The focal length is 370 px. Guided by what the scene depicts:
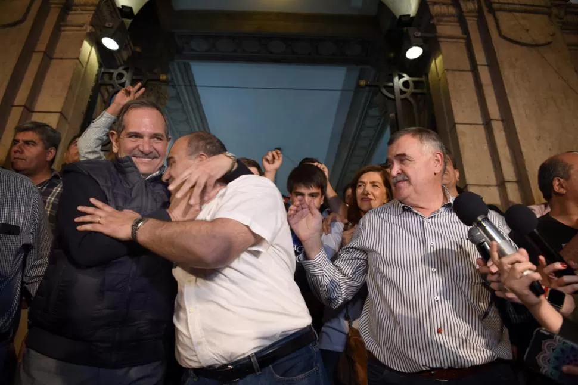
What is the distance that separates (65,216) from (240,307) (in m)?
0.74

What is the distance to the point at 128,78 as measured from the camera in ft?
15.0

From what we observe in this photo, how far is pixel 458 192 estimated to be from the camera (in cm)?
285

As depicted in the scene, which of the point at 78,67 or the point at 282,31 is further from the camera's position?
the point at 282,31

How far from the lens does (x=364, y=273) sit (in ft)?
6.48

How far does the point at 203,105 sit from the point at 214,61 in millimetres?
2629

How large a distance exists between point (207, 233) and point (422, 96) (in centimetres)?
466

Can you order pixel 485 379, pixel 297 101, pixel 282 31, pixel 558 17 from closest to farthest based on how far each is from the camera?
pixel 485 379 < pixel 558 17 < pixel 282 31 < pixel 297 101

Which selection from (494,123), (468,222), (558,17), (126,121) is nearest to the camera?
(468,222)

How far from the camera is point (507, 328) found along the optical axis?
164cm

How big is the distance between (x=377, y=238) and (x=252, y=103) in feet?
27.4

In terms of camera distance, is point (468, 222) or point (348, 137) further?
point (348, 137)

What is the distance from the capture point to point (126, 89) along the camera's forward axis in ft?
8.73

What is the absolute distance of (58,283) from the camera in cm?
134

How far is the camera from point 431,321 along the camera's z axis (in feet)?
5.09

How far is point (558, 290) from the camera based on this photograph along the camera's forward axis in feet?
4.09

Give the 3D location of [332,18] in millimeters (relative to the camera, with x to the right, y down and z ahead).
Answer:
(804, -3191, 6852)

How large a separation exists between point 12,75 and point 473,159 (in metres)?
4.72

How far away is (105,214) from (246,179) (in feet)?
1.63

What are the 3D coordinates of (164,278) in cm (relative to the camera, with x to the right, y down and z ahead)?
(-49, 34, 147)

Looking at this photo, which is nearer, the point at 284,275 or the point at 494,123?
the point at 284,275

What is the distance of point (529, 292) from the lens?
3.37ft

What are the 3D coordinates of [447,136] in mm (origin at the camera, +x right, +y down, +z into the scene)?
(1703, -597, 4000)
